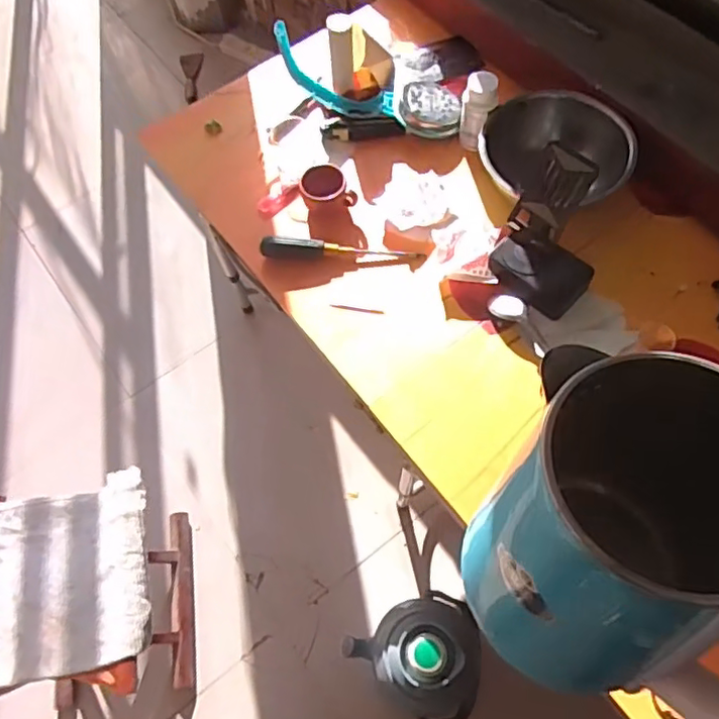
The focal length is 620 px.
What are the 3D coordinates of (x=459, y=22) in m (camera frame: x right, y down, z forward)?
(0.165, -0.552, 1.016)

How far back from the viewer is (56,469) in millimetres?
1282

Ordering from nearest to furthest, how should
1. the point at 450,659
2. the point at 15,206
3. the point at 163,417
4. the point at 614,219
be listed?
the point at 450,659 < the point at 614,219 < the point at 163,417 < the point at 15,206

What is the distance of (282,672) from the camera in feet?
3.676

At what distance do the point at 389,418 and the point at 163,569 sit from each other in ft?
2.207

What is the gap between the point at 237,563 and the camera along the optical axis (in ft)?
3.959

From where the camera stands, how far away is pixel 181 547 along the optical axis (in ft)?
3.946

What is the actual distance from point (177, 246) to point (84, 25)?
82.5cm

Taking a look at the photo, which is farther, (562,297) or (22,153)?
(22,153)

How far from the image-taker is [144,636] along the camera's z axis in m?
0.903

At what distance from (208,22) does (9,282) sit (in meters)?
0.894

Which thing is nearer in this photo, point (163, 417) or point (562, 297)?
point (562, 297)

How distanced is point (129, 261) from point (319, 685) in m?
1.020

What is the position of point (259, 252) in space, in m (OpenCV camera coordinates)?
(-0.139, -0.148, 0.859)

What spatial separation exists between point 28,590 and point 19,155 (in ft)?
3.787

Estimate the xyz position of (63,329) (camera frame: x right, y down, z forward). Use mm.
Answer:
(-673, -68, 1406)

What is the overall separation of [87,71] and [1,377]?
2.972 feet

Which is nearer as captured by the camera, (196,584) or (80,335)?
(196,584)

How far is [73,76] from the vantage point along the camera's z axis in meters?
1.686

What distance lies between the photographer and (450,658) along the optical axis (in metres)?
0.780

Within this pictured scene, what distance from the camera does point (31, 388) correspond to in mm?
1349

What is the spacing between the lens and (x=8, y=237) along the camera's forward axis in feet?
4.893

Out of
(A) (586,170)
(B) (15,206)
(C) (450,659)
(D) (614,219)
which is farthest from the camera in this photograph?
(B) (15,206)
